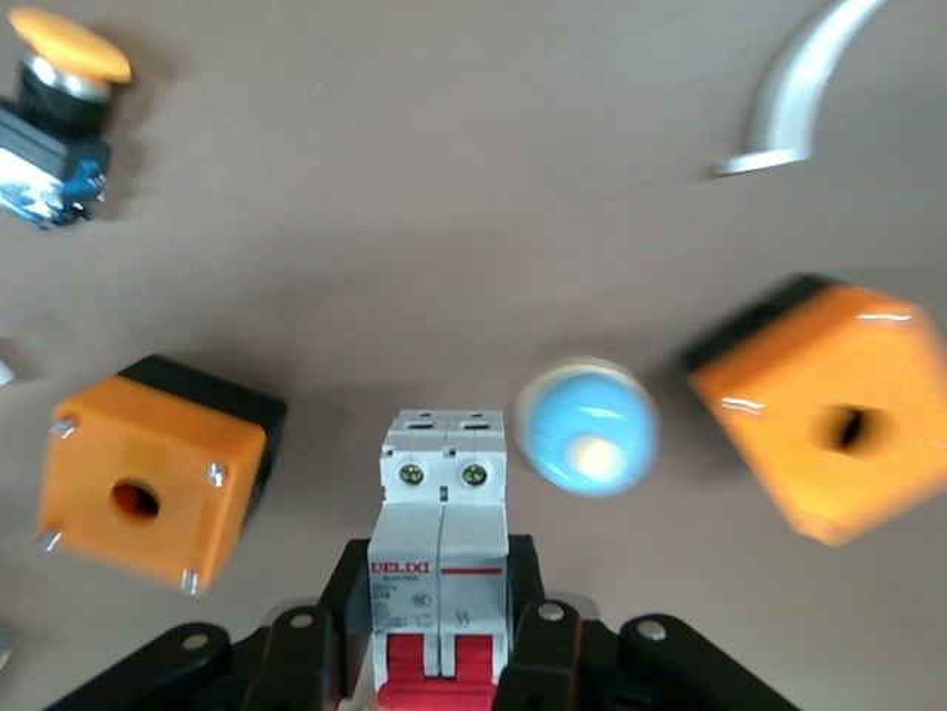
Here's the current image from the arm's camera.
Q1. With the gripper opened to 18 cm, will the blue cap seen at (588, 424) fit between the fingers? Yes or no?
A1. Yes.

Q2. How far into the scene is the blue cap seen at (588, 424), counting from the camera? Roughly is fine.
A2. 25 cm.

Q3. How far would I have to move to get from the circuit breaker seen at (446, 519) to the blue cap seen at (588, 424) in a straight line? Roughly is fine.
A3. 11 cm.

